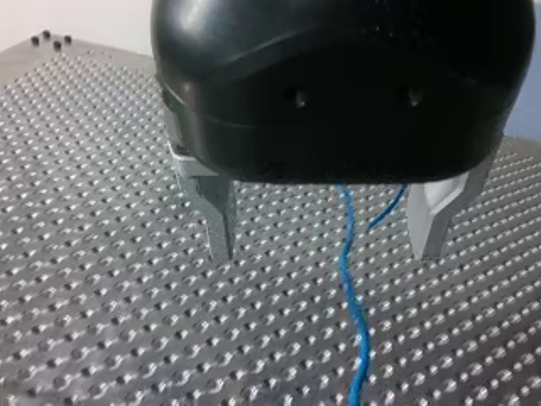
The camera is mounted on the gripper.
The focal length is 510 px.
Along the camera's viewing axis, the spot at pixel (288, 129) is 3 inches out.
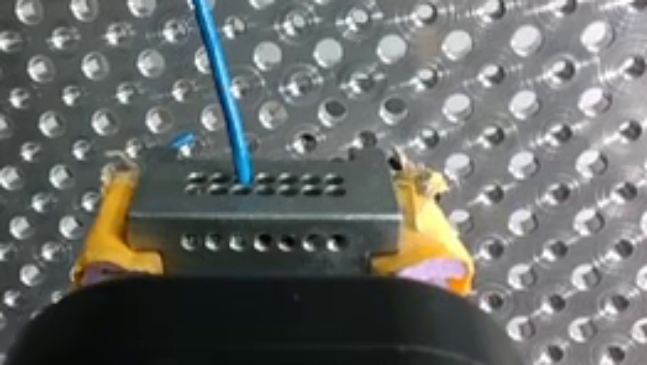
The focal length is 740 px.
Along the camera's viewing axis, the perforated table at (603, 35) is 9 inches out.
